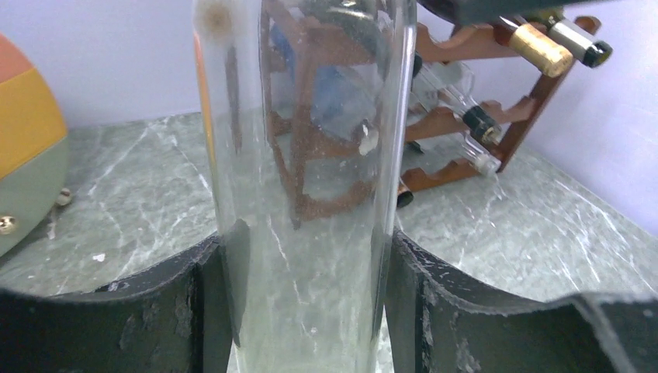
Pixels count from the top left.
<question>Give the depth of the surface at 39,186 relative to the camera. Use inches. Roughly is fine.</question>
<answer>14 inches.</answer>
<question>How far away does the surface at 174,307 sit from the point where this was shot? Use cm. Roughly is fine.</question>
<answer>7 centimetres.</answer>
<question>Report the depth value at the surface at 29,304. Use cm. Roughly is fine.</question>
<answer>4 centimetres.</answer>
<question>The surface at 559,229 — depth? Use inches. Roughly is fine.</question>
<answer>21 inches.</answer>
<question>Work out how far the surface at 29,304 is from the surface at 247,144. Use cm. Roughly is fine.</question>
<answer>5 centimetres.</answer>
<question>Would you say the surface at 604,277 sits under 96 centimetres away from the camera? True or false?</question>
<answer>True.</answer>
